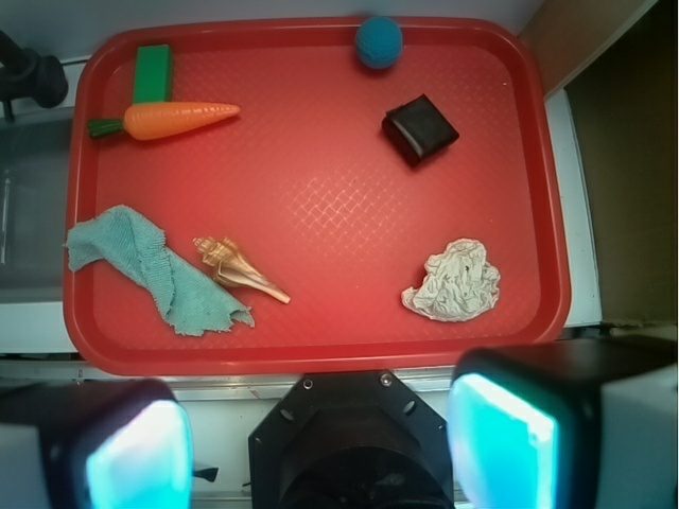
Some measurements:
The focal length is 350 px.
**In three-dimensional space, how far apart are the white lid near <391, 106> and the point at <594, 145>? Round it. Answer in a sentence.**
I can't spot any white lid.

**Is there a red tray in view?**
Yep

